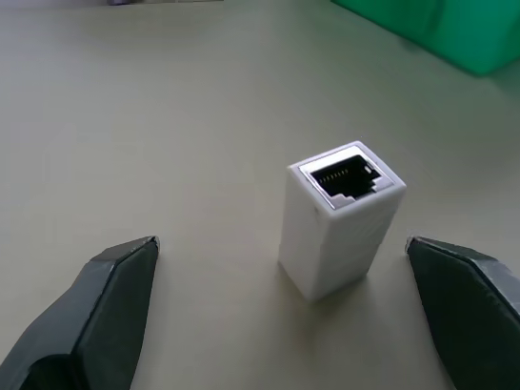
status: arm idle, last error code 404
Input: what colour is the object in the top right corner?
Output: it's green.
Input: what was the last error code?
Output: it was 404
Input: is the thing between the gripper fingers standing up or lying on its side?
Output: standing upright
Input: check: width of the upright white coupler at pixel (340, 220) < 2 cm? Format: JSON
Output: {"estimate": false}
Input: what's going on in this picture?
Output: a small white ethernet coupler stands on a plain pale surface between two dark gripper fingers, with part of something green in the top right corner.
